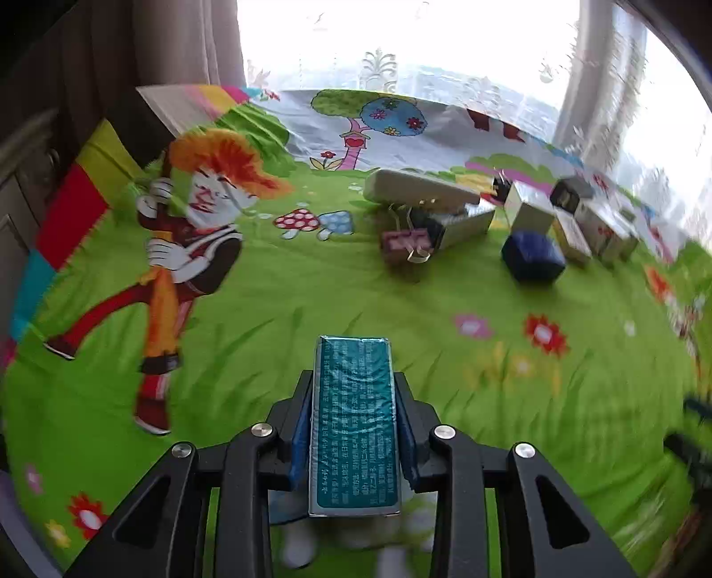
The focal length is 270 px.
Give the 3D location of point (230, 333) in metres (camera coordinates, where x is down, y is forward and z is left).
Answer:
(0.016, 0.145, 0.069)

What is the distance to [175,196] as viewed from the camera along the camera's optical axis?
0.601 feet

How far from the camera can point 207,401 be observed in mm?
120

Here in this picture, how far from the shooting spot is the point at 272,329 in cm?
14.8

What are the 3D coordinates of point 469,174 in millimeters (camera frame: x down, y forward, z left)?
(-167, 296, -151)

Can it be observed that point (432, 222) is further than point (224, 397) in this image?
Yes

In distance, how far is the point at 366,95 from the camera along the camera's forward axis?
13.49 inches

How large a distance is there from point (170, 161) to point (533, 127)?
55.7 centimetres

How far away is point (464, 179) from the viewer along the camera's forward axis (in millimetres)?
285

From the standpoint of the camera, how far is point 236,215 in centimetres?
21.8

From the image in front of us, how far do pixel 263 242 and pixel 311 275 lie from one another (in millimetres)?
53

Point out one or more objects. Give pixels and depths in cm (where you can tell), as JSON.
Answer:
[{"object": "bright green cartoon-printed fabric cloth", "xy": [311, 303], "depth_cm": 16.0}, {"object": "narrow teal printed cardboard box", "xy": [354, 427], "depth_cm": 8.5}, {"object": "lace curtain", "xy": [400, 57]}, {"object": "silver-grey box", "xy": [463, 225], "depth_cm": 18.7}]

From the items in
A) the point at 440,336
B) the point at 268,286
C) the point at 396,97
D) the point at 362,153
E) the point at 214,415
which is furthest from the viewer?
the point at 396,97

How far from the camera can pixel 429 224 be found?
181 mm

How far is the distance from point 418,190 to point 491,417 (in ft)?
0.495

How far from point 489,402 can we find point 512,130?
44.5 centimetres

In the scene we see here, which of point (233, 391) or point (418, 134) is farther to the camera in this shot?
point (418, 134)

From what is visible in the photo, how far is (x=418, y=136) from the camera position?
341 millimetres
